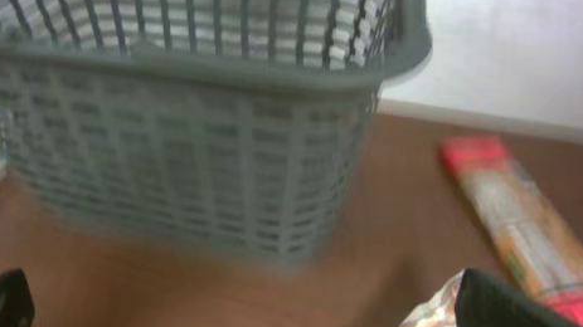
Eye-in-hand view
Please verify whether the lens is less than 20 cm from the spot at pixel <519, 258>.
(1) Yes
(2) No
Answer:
(2)
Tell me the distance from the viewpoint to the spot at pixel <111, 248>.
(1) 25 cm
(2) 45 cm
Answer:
(2)
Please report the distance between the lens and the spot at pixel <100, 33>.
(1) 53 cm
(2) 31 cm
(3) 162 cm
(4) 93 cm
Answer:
(1)
